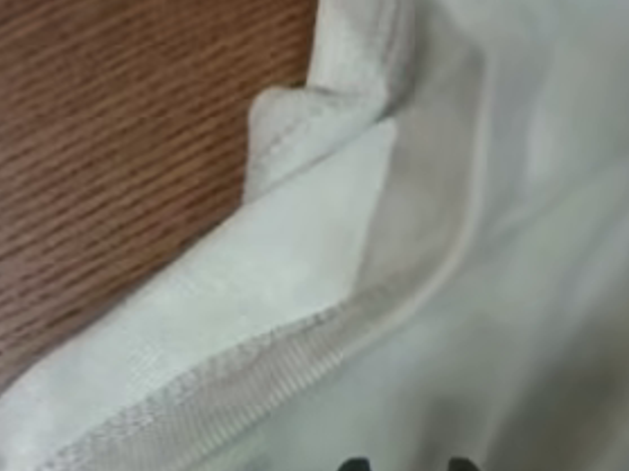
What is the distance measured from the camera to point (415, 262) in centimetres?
12.7

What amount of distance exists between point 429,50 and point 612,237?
0.162 ft

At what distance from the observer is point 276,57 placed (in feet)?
0.423

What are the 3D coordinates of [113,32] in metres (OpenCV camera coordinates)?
(-0.033, -0.034, 0.127)

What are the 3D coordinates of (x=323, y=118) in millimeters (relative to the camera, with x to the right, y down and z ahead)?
(2, -20, 126)

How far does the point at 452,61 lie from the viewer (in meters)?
0.126

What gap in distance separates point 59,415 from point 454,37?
0.297 feet

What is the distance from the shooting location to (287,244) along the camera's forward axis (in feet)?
0.416

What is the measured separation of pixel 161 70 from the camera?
0.419 feet

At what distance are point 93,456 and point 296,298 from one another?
4.1 centimetres

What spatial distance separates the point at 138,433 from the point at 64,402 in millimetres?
13

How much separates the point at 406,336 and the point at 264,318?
25mm

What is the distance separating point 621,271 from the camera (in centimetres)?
13.3

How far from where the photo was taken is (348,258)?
0.128m

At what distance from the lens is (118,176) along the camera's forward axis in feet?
0.419

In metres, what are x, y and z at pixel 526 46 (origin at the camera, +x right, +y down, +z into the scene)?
(0.038, -0.034, 0.126)

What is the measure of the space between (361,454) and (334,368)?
1.7 centimetres

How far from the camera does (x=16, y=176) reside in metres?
0.127
